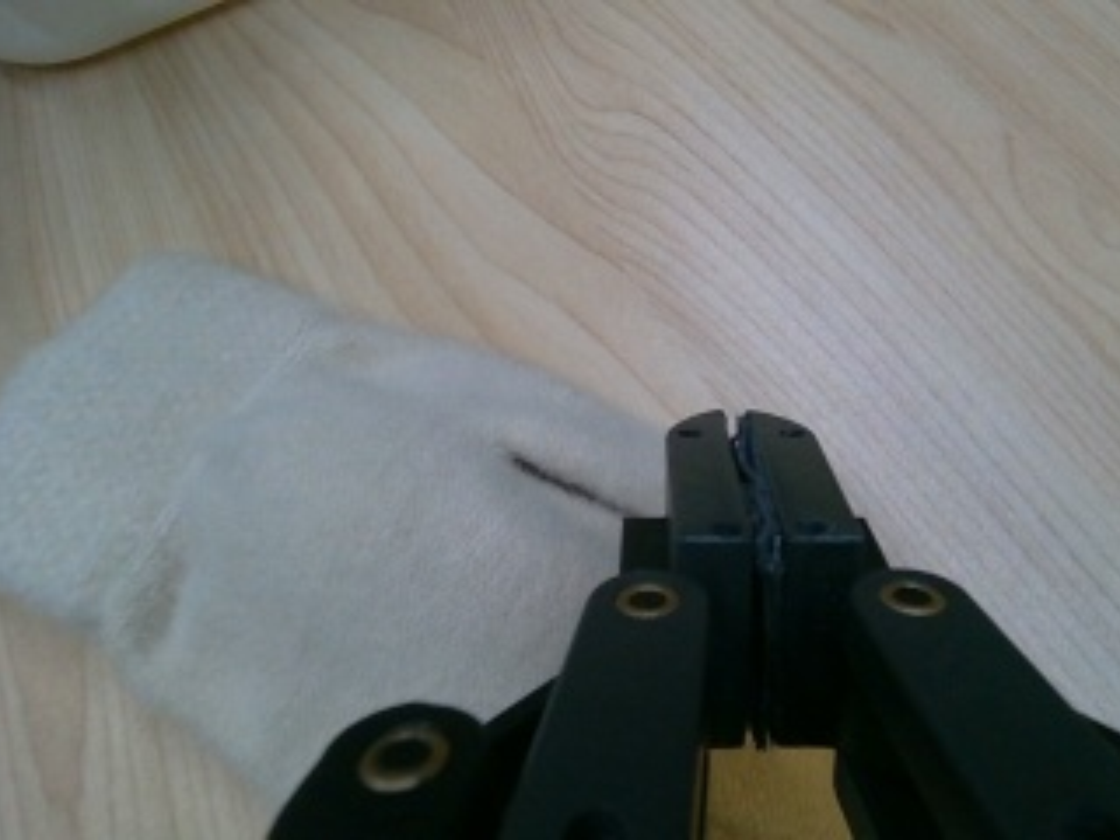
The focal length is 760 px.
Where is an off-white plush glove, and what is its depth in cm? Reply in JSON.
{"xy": [271, 484], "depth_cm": 13.5}
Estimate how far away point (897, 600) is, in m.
0.071
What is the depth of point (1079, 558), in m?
0.141
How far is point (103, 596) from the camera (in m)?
0.136
